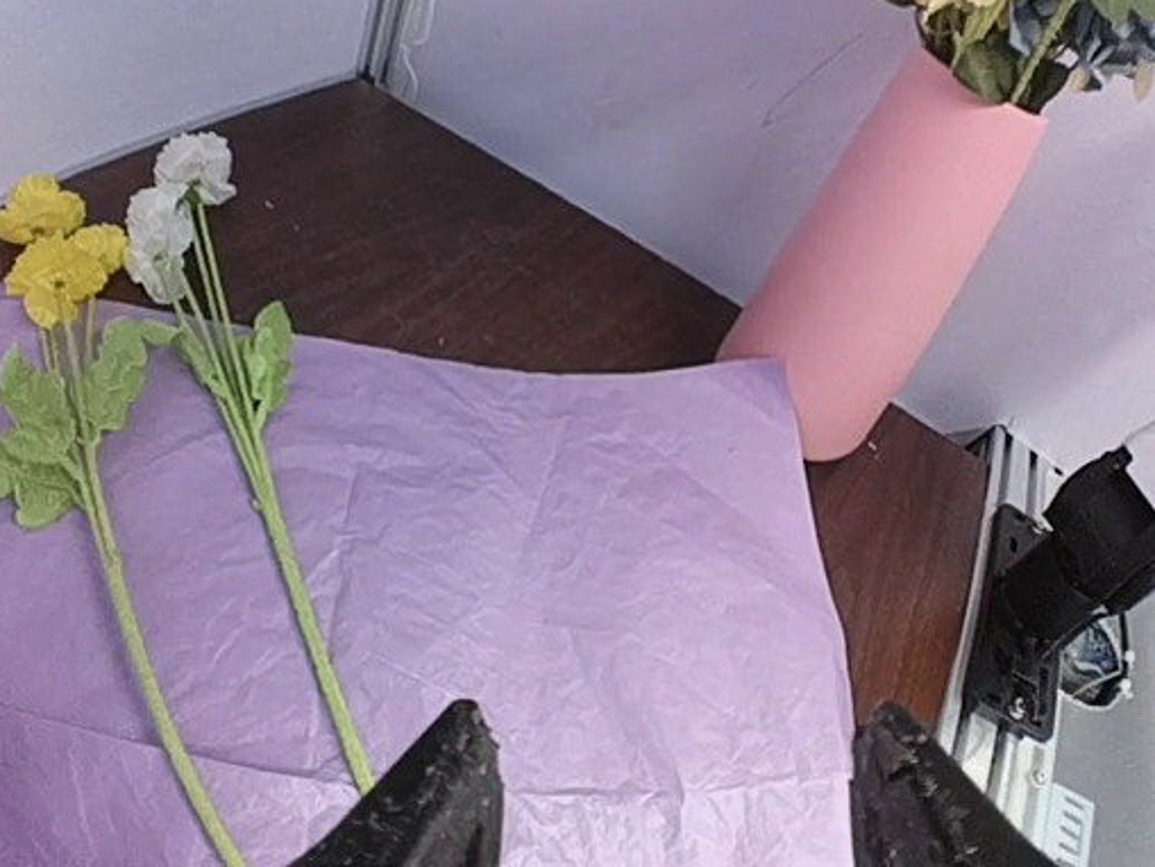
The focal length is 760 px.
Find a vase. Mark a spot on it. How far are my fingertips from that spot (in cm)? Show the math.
Where the fingertips would meet: at (677, 741), depth ≈ 9.3 cm
Vase: at (854, 300), depth ≈ 43.7 cm
Forward = object depth - fingertip depth = 43.7 - 9.3 = 34.4 cm
Right of the fingertips ≈ 10.7 cm
Down from the fingertips ≈ -7.9 cm
Distance = sqrt(forward^2 + right^2 + down^2) = sqrt(34.4^2 + 10.7^2 + (-7.9)^2) = 36.9 cm
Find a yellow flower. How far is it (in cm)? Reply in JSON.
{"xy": [41, 209], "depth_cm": 37.3}
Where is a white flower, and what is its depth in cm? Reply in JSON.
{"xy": [191, 162], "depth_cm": 44.5}
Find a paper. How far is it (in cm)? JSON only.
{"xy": [575, 554], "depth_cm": 39.0}
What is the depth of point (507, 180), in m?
0.651
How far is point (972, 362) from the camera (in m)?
0.627
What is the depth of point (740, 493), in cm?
45.3
